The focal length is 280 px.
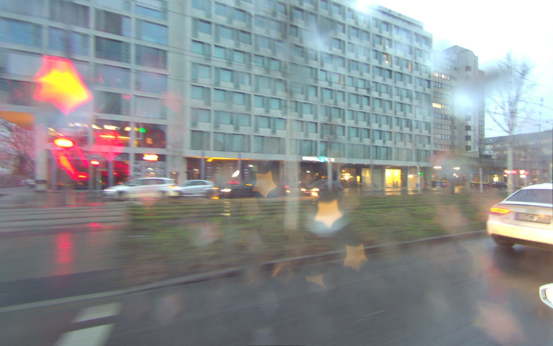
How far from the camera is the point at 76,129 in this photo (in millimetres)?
13745

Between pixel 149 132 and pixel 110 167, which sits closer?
pixel 110 167

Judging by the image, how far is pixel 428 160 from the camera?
5881 cm

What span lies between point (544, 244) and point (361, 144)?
47.9 m

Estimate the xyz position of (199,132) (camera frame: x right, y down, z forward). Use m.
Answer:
(-10.30, -5.29, 36.93)

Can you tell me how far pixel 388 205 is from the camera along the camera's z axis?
12.9 meters

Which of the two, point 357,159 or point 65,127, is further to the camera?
point 357,159

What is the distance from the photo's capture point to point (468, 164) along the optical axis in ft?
219

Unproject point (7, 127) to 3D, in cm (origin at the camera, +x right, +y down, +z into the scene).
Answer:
(-1164, -197, 1215)

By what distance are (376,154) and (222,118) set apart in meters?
29.2

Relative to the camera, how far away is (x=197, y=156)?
127ft

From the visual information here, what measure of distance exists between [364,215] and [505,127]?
685cm

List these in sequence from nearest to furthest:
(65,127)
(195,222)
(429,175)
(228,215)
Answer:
(195,222)
(228,215)
(65,127)
(429,175)

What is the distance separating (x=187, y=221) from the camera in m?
7.87

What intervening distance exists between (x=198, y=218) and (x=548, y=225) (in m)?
7.80

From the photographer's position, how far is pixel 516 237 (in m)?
4.87

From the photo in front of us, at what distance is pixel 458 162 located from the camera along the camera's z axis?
61928mm

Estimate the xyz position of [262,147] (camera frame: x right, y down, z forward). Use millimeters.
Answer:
(-2321, -3829, 41322)

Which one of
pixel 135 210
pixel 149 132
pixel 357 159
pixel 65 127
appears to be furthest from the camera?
pixel 357 159

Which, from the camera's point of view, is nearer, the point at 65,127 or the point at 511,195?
the point at 511,195

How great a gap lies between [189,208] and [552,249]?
404 inches

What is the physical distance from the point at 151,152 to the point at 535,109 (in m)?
36.2

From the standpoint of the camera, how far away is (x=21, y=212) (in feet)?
32.2
